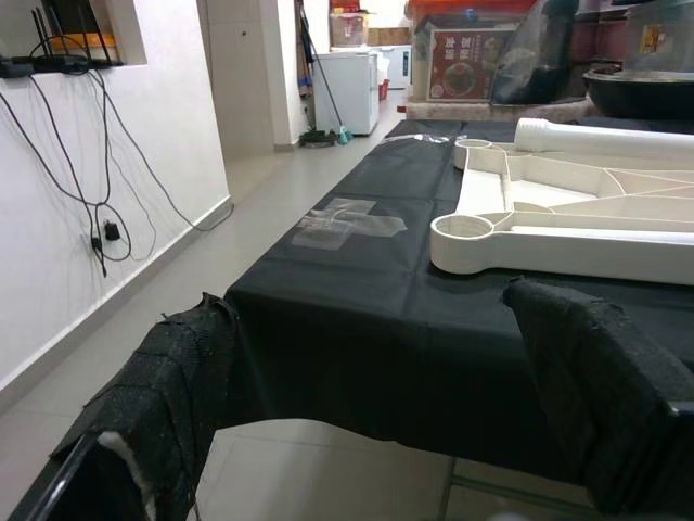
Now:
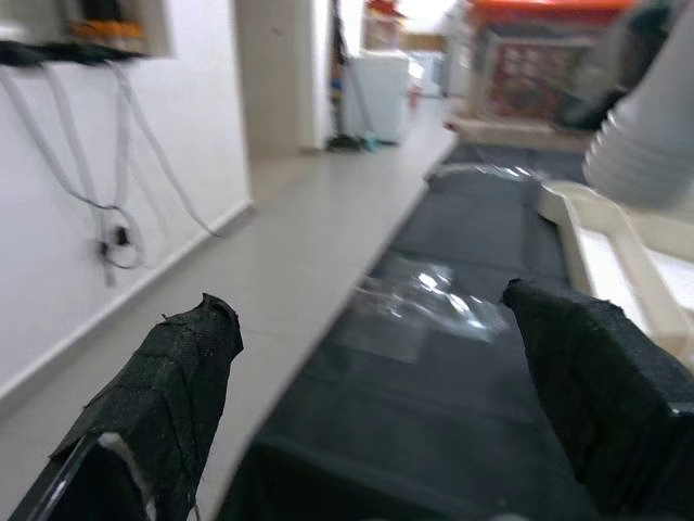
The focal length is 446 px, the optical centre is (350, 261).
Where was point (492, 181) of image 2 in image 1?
[423, 145]
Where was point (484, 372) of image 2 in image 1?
[385, 251]
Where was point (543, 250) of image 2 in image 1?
[448, 187]
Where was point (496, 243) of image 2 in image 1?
[413, 185]
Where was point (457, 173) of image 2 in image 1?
[394, 141]
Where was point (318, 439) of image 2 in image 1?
[273, 285]
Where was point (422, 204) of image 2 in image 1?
[362, 164]
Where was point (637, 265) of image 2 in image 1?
[508, 188]
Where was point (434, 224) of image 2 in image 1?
[369, 176]
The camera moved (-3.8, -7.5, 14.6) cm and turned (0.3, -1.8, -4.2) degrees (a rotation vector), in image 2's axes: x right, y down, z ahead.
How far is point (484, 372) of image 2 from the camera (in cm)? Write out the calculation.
Match in image 1: (385, 251)
Lens distortion: small
Without the rotation = (385, 251) rotated by (-0.3, 1.8, 4.2) degrees = (400, 256)
Parallax in y = 256 − 372 = -116 px
Pixels from centre = 256 − 261 = -5 px
Depth = (focal length × move down − pixels from centre × move ahead) / parallax = (446 × (-7.5) − (-5) × 14.6) / (-116) = (-3345 − (-73)) / (-116) = -3272 / (-116) = 28.2 cm
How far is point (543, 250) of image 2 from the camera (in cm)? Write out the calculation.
Match in image 1: (448, 187)
Lens distortion: small
Without the rotation = (448, 187) rotated by (-0.3, 1.8, 4.2) degrees = (468, 197)
Parallax in x = 468 − 543 = -75 px
Pixels from centre = 468 − 350 = 118 px
Depth = (focal length × move right − pixels from centre × move ahead) / parallax = (446 × (-3.8) − 118 × 14.6) / (-75) = (-1694.8 − 1722.8) / (-75) = -3417.6 / (-75) = 45.6 cm
